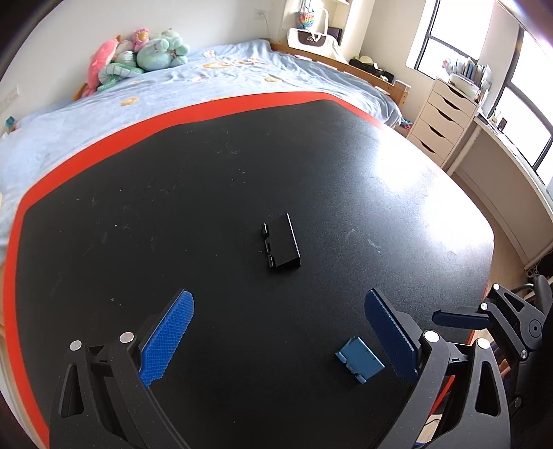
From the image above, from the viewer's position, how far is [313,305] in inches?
5.85

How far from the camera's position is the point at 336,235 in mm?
189

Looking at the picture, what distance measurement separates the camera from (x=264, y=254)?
0.549 ft

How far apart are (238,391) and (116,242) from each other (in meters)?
0.157

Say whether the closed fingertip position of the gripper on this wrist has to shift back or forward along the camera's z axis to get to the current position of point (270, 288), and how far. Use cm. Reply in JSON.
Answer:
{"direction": "forward", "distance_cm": 2.2}

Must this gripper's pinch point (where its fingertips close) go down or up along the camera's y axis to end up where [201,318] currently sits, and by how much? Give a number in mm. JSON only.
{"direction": "down", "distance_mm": 23}

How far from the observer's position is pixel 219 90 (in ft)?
1.693

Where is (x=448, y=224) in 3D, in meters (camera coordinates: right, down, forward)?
(0.236, -0.014, 0.228)

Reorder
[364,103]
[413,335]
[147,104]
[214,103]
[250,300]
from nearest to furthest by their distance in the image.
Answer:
[413,335] < [250,300] < [214,103] < [147,104] < [364,103]

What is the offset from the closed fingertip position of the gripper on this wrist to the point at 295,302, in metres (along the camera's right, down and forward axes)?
(0.012, 0.014, 0.018)

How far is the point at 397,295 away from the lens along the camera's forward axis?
16.1cm

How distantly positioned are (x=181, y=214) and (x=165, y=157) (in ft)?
0.329

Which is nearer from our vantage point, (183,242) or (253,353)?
(253,353)

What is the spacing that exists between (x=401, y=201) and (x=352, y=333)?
0.180 meters

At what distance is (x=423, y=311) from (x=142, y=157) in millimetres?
353

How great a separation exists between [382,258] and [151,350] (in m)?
0.189

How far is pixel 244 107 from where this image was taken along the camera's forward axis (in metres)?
0.319

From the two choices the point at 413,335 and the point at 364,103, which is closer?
the point at 413,335

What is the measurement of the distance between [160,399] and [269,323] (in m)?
0.097

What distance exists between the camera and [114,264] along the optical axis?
0.455 feet

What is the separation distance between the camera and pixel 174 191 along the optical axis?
0.191 m

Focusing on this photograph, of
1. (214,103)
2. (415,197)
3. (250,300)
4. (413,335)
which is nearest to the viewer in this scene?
(413,335)

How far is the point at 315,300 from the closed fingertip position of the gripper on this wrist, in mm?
37

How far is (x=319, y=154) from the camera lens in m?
0.259

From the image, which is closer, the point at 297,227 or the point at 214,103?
the point at 297,227

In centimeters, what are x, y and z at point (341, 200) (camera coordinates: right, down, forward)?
(6.6, -3.5, 21.5)

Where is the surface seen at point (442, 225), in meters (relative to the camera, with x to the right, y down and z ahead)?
(0.219, -0.012, 0.224)
